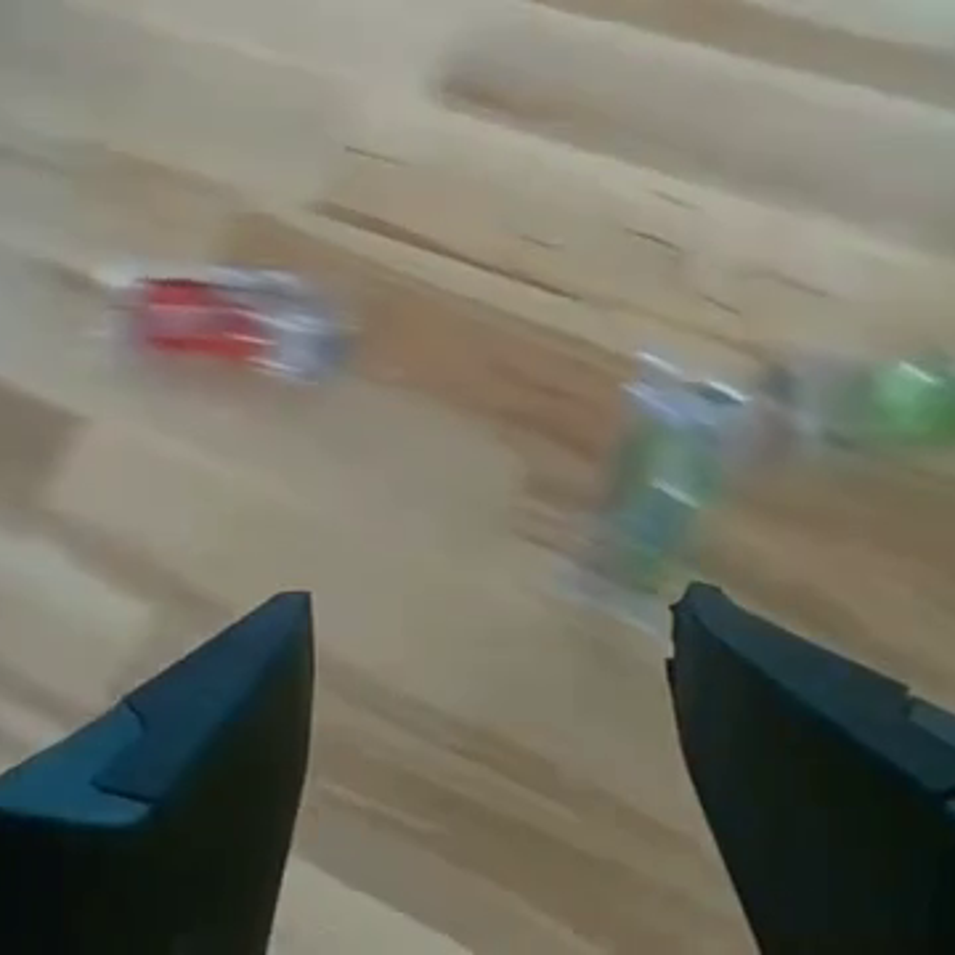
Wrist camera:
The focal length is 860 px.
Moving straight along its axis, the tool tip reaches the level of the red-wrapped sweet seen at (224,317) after 17.7 centimeters.
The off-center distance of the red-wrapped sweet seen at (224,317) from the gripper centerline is 7.3 centimeters to the left.
